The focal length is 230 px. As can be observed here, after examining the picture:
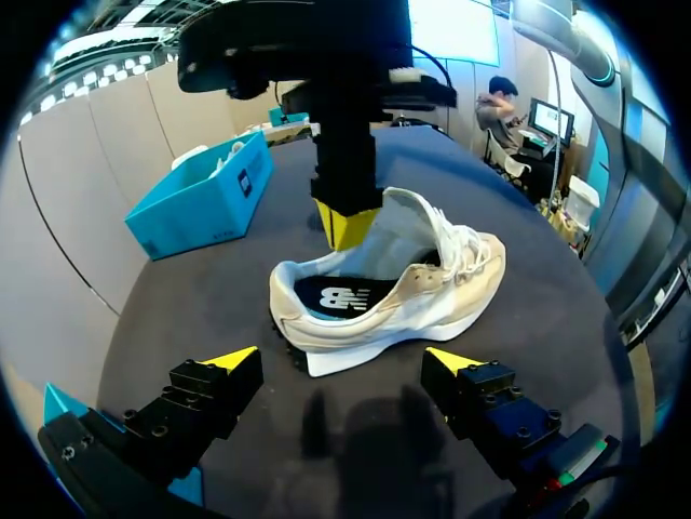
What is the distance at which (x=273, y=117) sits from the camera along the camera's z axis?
61.37 inches

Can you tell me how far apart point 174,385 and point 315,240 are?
0.339 metres

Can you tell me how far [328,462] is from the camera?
6.25 inches

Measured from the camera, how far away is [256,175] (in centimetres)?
51.6

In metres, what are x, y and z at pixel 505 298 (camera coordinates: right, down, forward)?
(0.219, 0.046, 0.250)

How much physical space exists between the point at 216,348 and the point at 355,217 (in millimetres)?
263

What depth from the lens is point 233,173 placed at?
1.295 ft

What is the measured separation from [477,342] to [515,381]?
0.071 meters

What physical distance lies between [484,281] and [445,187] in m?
0.314

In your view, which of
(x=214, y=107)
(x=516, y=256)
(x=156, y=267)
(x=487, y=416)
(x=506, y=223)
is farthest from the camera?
(x=214, y=107)

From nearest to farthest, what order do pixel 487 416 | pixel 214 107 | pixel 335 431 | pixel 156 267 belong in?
pixel 487 416, pixel 335 431, pixel 156 267, pixel 214 107

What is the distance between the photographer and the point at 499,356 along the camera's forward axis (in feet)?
0.662

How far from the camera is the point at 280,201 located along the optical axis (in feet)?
1.639

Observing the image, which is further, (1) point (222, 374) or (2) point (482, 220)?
(2) point (482, 220)

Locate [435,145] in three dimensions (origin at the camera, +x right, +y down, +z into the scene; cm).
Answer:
(31.3, -40.5, 65.3)

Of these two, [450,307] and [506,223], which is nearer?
[450,307]

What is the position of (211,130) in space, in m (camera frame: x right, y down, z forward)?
(-1.463, -1.492, 1.892)

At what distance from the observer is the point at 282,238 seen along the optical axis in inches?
15.80

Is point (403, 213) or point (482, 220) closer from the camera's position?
point (403, 213)

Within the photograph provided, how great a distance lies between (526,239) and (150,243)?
0.794 metres

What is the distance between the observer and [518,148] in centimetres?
132.9

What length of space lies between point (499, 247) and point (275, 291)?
0.252 metres

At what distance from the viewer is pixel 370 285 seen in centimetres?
23.1
